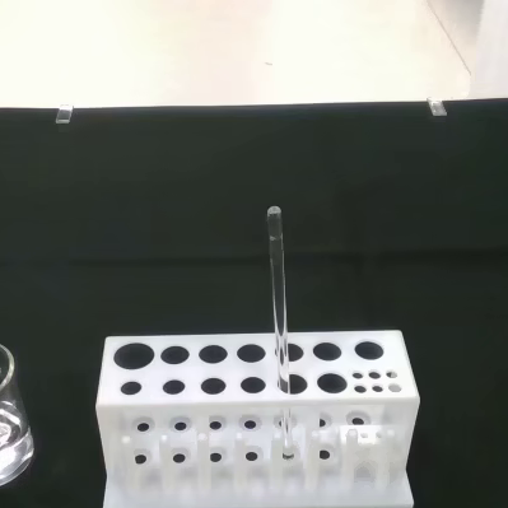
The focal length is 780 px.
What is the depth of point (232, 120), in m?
1.02
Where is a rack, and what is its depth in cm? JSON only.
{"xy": [257, 446], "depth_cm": 61.1}
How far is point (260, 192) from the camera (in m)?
0.90
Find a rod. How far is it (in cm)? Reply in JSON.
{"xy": [276, 293], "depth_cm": 48.4}
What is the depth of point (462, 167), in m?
0.93
